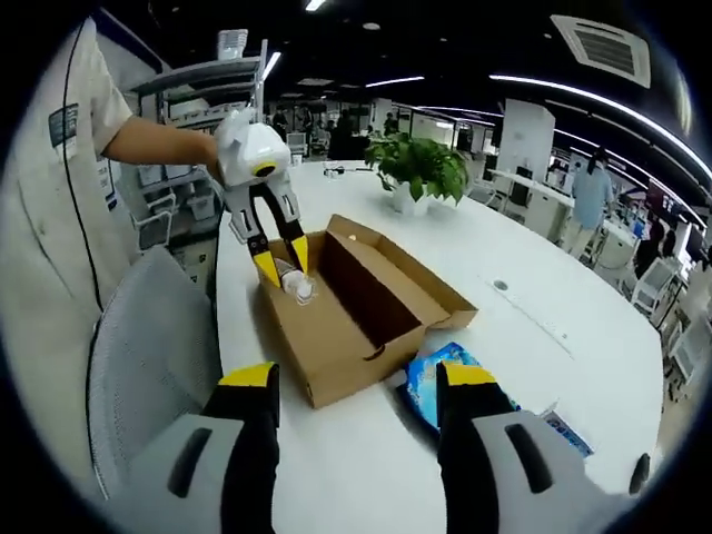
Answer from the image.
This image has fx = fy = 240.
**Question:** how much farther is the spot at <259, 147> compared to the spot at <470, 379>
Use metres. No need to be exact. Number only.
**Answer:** 0.11

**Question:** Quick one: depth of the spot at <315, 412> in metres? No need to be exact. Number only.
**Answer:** 0.25

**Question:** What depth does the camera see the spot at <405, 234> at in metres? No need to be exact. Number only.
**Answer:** 0.69

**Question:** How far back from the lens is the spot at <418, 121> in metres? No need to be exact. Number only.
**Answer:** 5.52

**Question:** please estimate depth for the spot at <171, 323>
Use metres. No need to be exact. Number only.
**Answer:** 0.26

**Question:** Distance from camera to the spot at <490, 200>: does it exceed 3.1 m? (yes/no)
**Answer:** No

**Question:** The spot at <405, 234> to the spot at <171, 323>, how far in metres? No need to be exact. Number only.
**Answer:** 0.63

